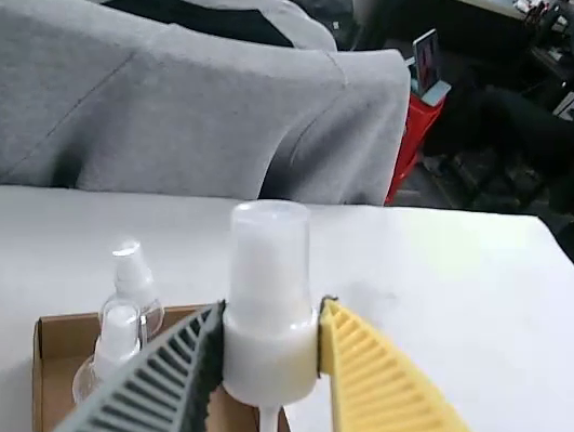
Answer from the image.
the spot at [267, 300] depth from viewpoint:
11.0 centimetres.
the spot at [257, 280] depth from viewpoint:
11.0 centimetres.
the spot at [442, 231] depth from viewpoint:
63.9 centimetres.
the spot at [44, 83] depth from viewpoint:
39.5 centimetres.
